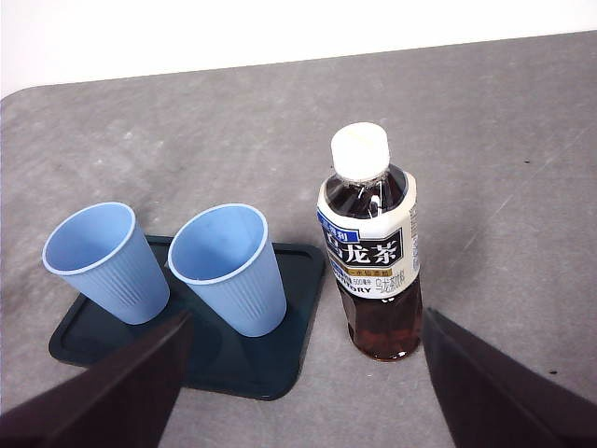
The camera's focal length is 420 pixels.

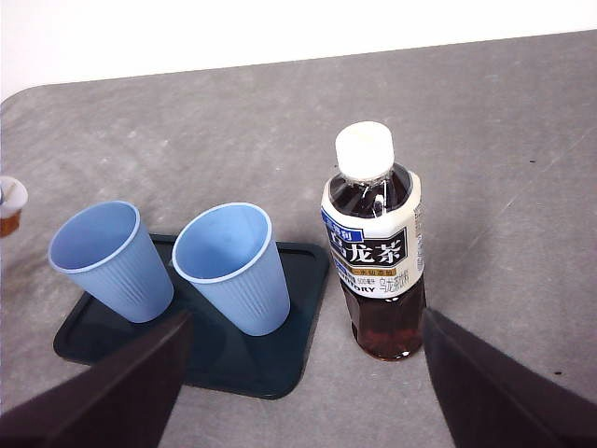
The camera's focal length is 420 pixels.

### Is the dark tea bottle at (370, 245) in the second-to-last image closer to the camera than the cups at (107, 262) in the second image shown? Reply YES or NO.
YES

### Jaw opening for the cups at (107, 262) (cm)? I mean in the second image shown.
7.6

